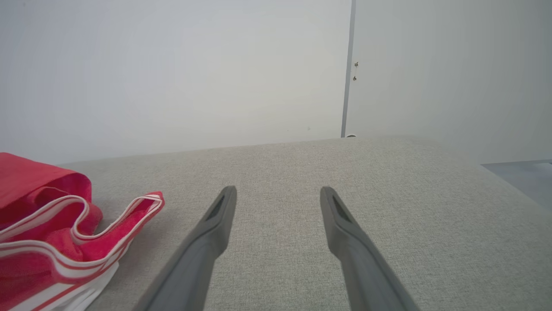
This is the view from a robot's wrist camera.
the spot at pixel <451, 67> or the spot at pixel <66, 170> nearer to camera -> the spot at pixel <66, 170>
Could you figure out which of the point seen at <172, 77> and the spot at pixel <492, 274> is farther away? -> the point seen at <172, 77>
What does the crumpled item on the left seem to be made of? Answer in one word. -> Fabric
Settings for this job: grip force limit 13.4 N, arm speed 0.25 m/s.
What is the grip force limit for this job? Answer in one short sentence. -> The grip force limit is 13.4 N.
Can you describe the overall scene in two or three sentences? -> A broad, plain greyish surface stretches out beneath a pale upright background. A crumpled red item with white stripes lies at the left, and two dark gripper fingers reach in from the bottom of the view.
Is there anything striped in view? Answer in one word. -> Yes
